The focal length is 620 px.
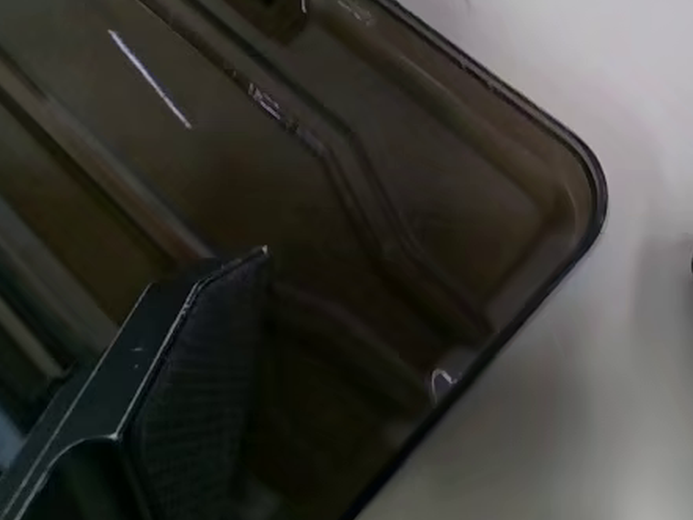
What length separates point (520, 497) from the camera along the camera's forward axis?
9.7 centimetres

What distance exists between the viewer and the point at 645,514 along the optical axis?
0.318ft

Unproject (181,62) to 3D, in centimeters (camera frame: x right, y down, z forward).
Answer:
(-3.0, -3.6, 11.4)

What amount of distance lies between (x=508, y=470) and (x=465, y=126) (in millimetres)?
56

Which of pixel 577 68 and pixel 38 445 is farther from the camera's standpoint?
pixel 577 68

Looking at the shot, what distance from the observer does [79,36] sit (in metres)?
0.116

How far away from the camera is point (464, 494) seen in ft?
0.313

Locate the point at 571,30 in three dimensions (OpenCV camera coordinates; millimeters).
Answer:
(43, -44, 115)

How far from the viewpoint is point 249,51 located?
0.113 meters

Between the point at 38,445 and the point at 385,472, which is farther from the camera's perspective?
the point at 385,472

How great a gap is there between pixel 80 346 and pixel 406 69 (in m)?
0.070

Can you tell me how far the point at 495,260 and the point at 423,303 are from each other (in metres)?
0.014

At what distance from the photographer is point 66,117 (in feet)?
0.369

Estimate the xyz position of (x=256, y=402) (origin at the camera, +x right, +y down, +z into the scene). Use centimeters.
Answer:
(-1.4, 2.2, 10.0)

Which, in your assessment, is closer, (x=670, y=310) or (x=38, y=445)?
(x=38, y=445)

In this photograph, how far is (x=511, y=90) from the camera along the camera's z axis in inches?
4.39

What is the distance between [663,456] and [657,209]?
42 mm

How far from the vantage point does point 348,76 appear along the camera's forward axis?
10.9 centimetres

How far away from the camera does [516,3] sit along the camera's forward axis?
117 mm

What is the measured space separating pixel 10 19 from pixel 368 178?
7.6cm

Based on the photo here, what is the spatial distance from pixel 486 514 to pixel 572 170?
0.059 m
